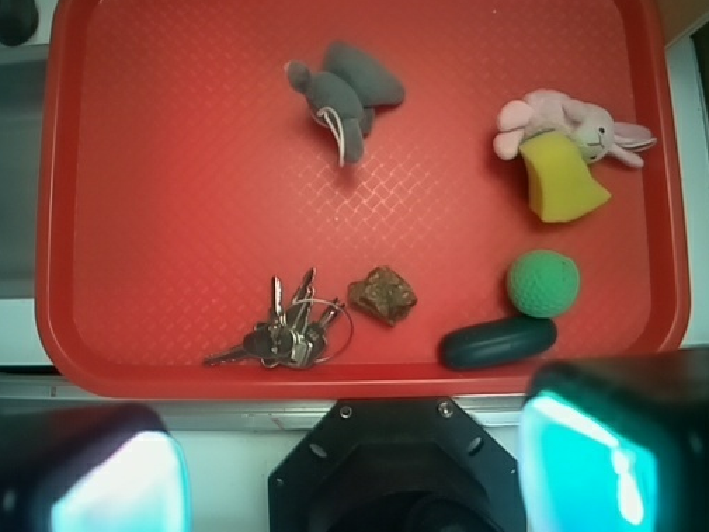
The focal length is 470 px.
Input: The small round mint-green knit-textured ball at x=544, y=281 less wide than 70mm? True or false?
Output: True
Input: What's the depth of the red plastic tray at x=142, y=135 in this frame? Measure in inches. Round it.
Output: 12in
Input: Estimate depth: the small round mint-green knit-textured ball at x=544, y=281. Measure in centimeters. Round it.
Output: 27cm
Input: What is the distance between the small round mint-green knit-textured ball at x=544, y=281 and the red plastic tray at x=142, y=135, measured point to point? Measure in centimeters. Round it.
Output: 28cm
